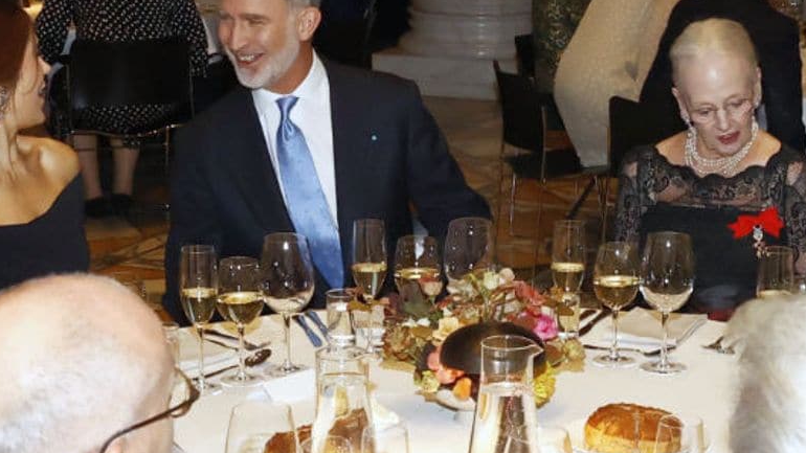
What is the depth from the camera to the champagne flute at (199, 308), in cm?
296.3
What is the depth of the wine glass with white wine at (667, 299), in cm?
304.3
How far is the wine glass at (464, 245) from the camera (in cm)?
315.6
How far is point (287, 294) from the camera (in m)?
3.06
